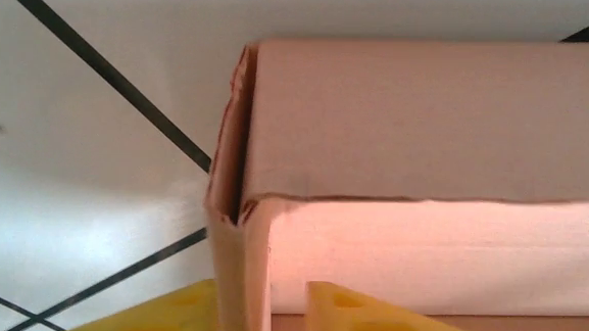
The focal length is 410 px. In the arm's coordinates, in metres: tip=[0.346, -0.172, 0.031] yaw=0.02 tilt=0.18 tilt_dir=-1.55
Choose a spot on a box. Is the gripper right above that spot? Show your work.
Box: pixel (406, 173)
Where the gripper would land: (265, 224)
Error right in the image ≈ 0.017 m
Error up in the image ≈ 0.051 m
Image right, in the arm's axes = (cos(yaw), sin(yaw)) = (cos(0.02), sin(0.02)) = (1.000, 0.020)
Image up, in the arm's axes = (-sin(yaw), cos(yaw)) = (-0.020, 1.000)
Move = error right × image right + error up × image up = 0.017 × (1.000, 0.020) + 0.051 × (-0.020, 1.000) = (0.016, 0.051) m
Goal = tip + move = (0.346, -0.172) + (0.016, 0.051) = (0.362, -0.121) m
Distance to move = √(0.016² + 0.051²) = 0.053 m
Lined up (within 0.02 m)? 0.053 ≥ 0.02, so no
